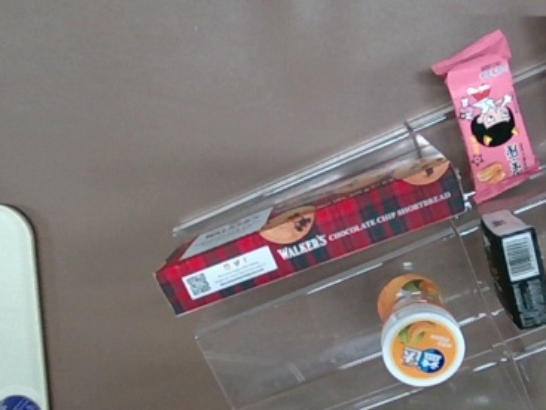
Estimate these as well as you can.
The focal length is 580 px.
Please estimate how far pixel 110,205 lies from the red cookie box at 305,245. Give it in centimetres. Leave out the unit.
22.5
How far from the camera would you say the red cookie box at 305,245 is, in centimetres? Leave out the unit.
42.9
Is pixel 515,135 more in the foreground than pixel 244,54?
yes
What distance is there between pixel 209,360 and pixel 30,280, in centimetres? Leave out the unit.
19.5
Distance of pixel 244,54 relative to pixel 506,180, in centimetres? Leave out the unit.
25.0
